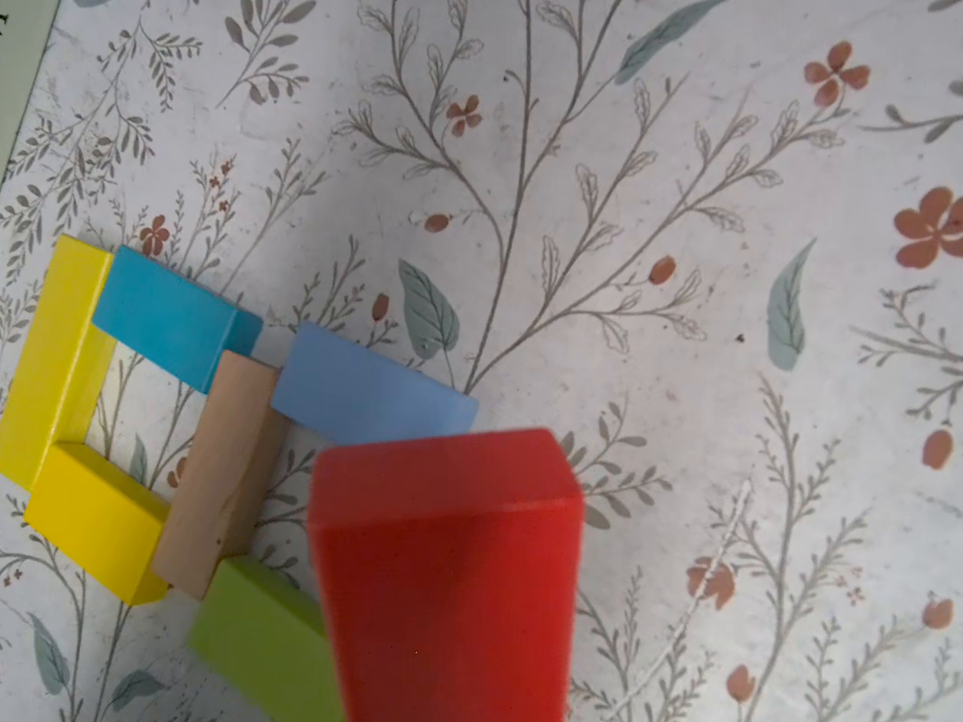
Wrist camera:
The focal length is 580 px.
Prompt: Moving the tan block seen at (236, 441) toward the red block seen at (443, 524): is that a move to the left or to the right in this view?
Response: Right.

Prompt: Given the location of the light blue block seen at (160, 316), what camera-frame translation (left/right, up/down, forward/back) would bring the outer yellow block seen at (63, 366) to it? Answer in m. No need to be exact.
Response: Right by 0.04 metres, then up by 0.01 metres, then back by 0.01 metres.

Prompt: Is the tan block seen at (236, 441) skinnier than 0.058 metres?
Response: Yes.

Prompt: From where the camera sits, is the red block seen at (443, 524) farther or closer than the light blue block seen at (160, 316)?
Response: Closer.

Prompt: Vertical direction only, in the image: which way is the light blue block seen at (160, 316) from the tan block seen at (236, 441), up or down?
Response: Up.

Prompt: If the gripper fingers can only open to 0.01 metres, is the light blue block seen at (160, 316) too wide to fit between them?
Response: Yes.

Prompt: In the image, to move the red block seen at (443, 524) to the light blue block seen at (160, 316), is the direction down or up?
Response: Up.

